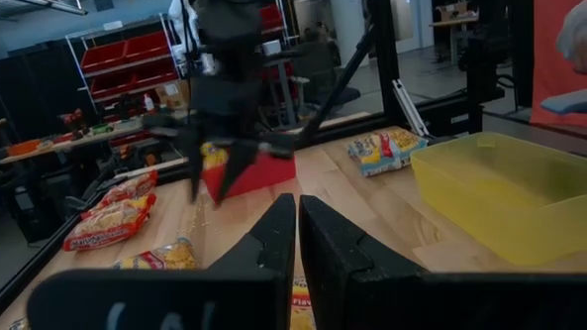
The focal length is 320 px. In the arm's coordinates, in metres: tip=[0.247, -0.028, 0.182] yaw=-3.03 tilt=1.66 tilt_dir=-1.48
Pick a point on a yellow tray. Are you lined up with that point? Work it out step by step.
Yellow tray: at (504, 184)
Going straight down, the gripper lands: below the picture
Offset right in the picture ≈ 0.279 m
Offset up in the picture ≈ 0.309 m
Picture right, in the arm's axes = (cos(yaw), sin(yaw)) = (cos(-3.03), sin(-3.03)) = (-0.994, -0.111)
Picture up, in the arm's axes = (-sin(yaw), cos(yaw)) = (0.111, -0.994)
Move = offset right × picture right + offset up × picture up = 0.279 × (-0.994, -0.111) + 0.309 × (0.111, -0.994) = (-0.243, -0.338) m
New position = tip + move = (0.247, -0.028) + (-0.243, -0.338) = (0.004, -0.366) m
Distance to move = √((-0.243)² + (-0.338)²) = 0.416 m
Lined up (within 0.02 m)? 0.416 ≥ 0.02, so no
